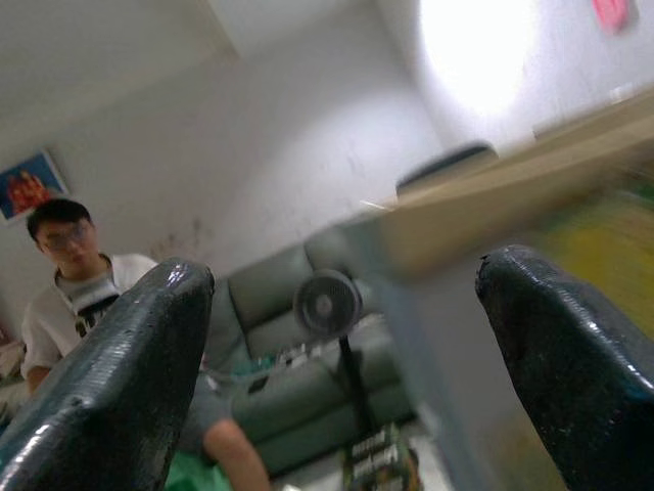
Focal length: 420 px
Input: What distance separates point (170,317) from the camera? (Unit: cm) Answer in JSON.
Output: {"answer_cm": 7.2}
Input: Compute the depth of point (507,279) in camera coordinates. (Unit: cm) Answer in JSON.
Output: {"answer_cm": 8.7}
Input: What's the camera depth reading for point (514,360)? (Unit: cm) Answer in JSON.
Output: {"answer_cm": 8.5}
